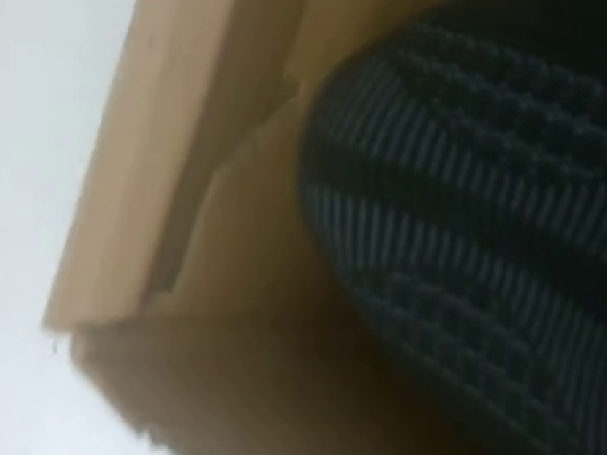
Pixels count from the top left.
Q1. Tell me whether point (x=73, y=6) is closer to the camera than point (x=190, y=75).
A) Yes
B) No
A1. B

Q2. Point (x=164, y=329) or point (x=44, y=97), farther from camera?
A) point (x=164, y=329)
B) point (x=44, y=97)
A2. B

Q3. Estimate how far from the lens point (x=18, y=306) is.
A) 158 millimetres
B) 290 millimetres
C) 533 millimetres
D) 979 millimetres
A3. C

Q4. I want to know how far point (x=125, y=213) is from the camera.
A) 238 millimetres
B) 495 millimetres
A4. A

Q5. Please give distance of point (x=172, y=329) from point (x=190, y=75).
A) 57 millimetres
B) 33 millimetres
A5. A

